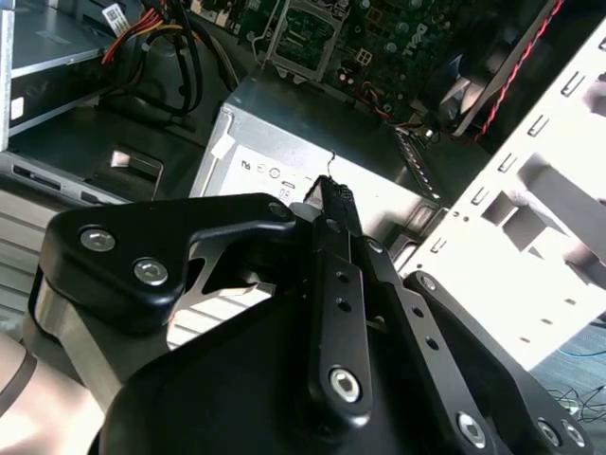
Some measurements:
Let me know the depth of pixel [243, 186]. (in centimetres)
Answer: 22.5 cm
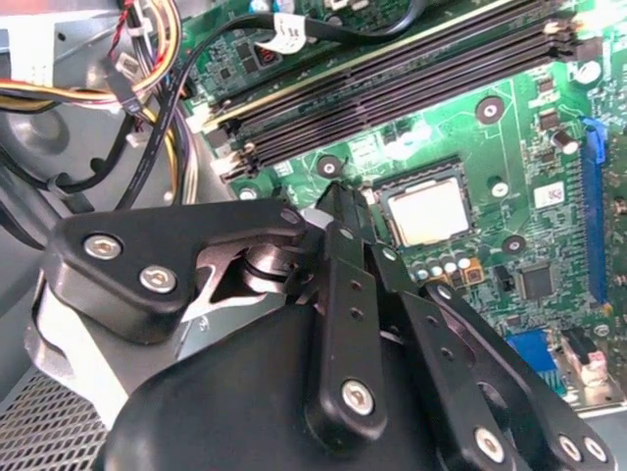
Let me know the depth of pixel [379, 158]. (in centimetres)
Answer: 18.5 cm
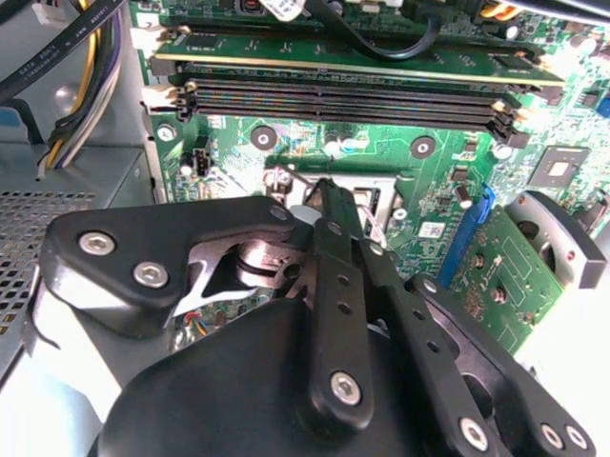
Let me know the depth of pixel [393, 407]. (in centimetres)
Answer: 7.1 cm
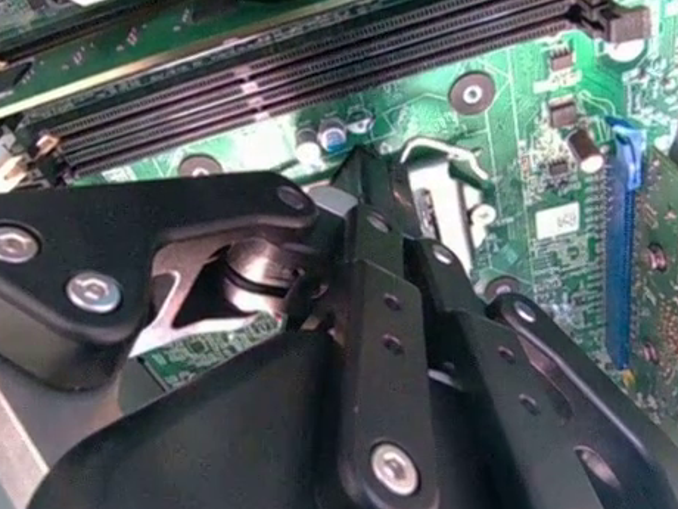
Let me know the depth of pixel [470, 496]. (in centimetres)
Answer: 7.6 cm
